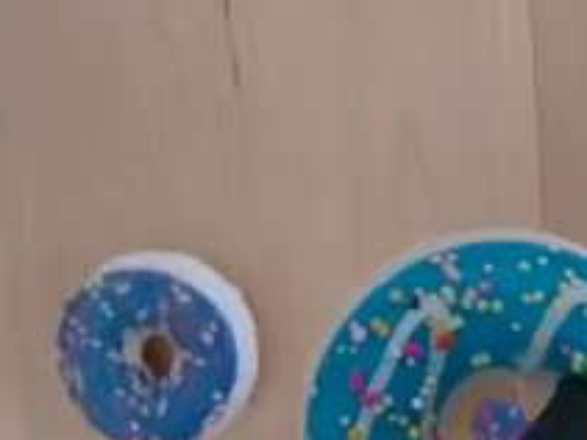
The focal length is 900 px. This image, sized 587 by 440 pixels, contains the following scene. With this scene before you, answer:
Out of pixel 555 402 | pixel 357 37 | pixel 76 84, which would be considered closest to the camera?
pixel 555 402

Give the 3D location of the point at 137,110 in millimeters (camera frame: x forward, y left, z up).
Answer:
(245, 37, 27)

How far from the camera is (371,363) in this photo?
111 mm

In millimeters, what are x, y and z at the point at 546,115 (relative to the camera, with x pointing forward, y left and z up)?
(213, -61, 26)

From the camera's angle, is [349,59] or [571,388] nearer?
[571,388]

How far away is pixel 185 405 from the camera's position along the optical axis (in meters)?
0.231

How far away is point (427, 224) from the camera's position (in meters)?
0.223

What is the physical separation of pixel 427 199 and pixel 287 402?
6.3 centimetres

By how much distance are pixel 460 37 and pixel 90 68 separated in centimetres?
9.4

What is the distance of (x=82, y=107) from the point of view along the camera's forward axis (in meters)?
0.249

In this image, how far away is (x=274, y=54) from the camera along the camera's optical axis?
0.766 ft

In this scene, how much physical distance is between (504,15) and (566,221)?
0.052 meters

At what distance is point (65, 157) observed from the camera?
251mm

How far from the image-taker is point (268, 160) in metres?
0.235

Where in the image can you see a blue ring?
[471,396]

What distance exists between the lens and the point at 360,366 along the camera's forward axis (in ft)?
0.367

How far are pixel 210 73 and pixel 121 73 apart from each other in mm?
23

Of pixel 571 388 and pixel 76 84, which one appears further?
pixel 76 84
